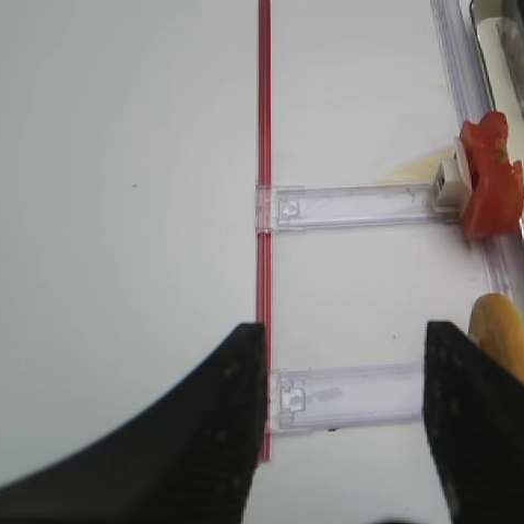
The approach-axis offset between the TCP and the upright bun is 132 mm.
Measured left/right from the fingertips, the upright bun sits 83 mm right.
